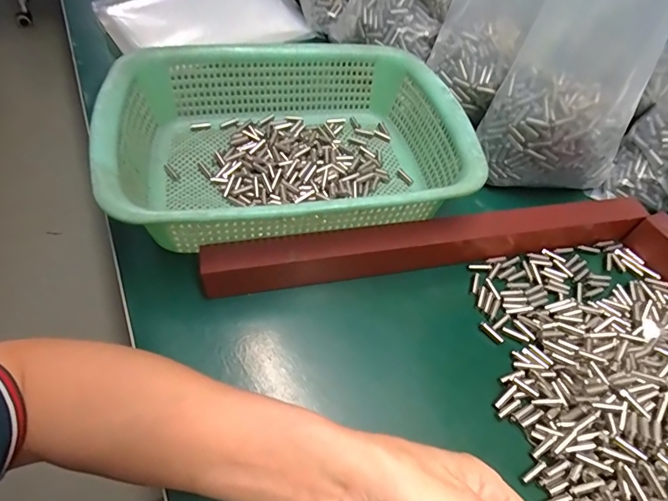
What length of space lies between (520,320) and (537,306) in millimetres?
23

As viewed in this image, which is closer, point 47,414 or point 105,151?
point 47,414

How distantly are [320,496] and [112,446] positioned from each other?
114 mm

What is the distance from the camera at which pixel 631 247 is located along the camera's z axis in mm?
392

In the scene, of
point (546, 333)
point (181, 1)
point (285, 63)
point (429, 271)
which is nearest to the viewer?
point (546, 333)

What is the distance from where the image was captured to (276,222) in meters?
0.301

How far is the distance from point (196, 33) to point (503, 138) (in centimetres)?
38.8

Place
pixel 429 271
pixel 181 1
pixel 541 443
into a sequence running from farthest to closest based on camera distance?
pixel 181 1, pixel 429 271, pixel 541 443

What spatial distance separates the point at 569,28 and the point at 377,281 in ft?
1.101

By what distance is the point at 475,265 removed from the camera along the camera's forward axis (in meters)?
0.362

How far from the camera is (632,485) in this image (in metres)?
0.249

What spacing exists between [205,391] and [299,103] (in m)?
0.323

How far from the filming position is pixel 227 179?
37.8cm

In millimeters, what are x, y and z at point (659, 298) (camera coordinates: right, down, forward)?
(284, 42, 358)

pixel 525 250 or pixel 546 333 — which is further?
pixel 525 250

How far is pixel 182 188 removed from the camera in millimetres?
367

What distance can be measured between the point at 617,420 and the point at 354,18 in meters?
0.458

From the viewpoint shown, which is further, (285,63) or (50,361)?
(285,63)

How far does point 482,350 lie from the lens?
32.2 cm

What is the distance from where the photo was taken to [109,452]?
21.7 centimetres

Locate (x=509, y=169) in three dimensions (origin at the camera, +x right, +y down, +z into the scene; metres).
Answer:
(0.173, -0.079, 0.404)

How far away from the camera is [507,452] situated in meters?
0.279

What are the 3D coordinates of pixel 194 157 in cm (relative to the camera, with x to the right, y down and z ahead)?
(-13.3, -8.8, 38.9)
